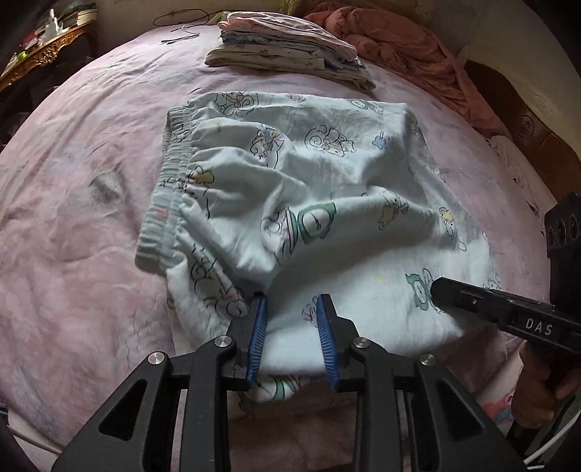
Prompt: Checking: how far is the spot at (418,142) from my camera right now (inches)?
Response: ~10.0 in

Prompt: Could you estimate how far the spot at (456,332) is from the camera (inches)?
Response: ~4.9 in

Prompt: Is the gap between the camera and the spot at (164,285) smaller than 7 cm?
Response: No

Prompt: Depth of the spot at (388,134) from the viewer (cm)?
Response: ~19.7 cm

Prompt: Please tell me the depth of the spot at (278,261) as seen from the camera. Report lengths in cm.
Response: ~11.8 cm

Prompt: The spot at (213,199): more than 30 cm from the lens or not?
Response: No

